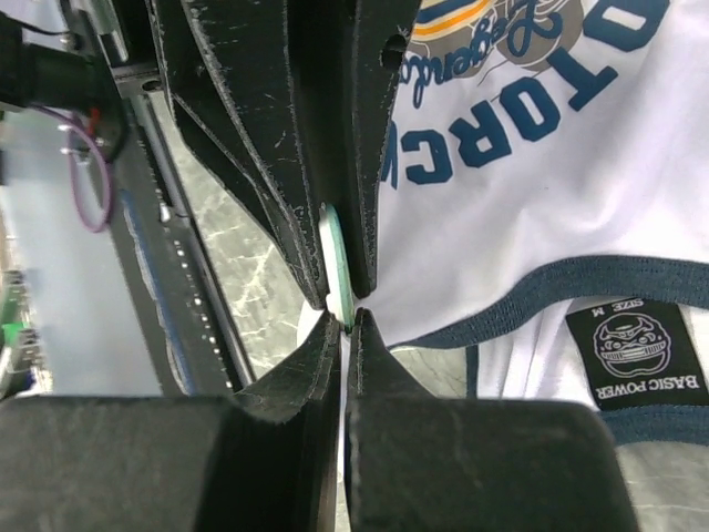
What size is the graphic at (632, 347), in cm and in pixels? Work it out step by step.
Actual span ≈ 2.5 cm
Edge pixels: (632, 313), (632, 377)
Span in pixels = 377 - 313 = 64 px
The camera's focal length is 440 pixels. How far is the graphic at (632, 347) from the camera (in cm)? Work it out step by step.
Depth = focal length × actual span / span in pixels = 440 × 2.5 / 64 = 17.2 cm
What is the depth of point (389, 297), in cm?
16.1
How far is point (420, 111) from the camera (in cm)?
20.3
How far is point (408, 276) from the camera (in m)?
0.164
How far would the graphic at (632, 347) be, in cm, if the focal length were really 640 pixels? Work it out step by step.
Depth = focal length × actual span / span in pixels = 640 × 2.5 / 64 = 25.0 cm
